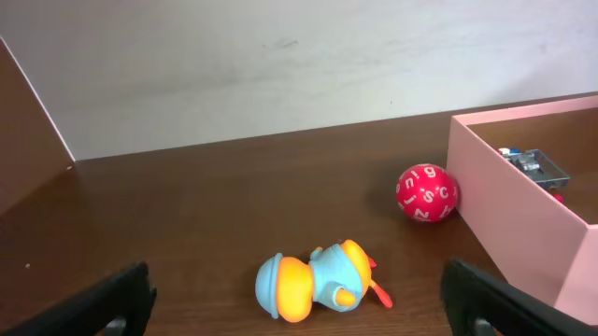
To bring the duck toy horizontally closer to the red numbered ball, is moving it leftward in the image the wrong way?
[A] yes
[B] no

A

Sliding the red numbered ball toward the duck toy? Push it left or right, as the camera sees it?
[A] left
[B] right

A

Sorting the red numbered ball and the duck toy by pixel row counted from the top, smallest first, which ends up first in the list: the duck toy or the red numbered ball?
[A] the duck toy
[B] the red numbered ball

B

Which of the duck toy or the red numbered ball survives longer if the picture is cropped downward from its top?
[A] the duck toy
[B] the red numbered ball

A

